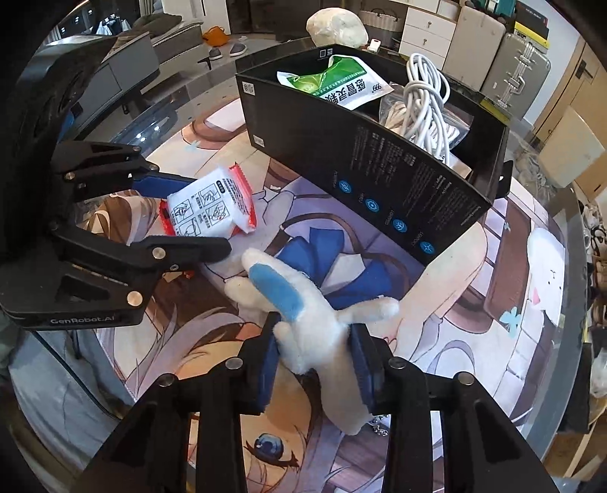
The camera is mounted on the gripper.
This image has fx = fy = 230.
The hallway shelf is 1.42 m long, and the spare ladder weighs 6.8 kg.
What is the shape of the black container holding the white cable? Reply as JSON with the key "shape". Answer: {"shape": "rectangular"}
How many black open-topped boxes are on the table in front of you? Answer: One
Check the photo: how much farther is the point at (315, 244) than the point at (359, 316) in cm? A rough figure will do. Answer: 4
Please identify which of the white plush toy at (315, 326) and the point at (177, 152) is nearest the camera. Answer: white plush toy at (315, 326)
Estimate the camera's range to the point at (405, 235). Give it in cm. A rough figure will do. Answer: 14
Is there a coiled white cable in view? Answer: Yes, there is
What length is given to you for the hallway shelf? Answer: 1.42 m
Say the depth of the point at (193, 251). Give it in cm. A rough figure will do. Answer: 11
